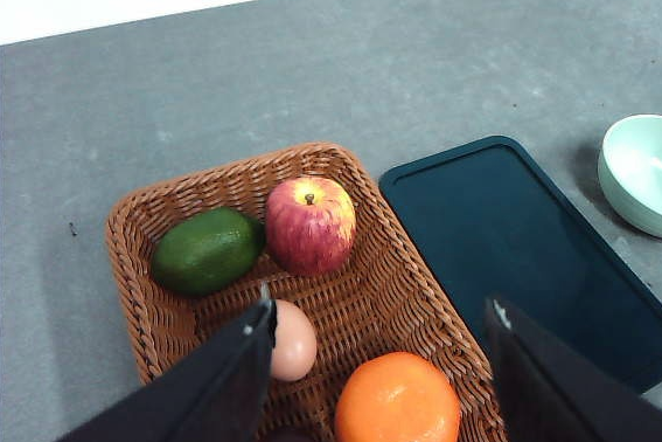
Q: Tell me how wide the avocado near x=208, y=250 is.
A: Looks like 5.7 cm.
Q: The basket near x=348, y=170 — depth?
A: It's about 45.0 cm away.
Q: the apple near x=309, y=226, width
A: Looks like 6.7 cm.
Q: Given the orange near x=396, y=413 and the apple near x=309, y=226, return the one farther from the camera.
A: The apple is more distant.
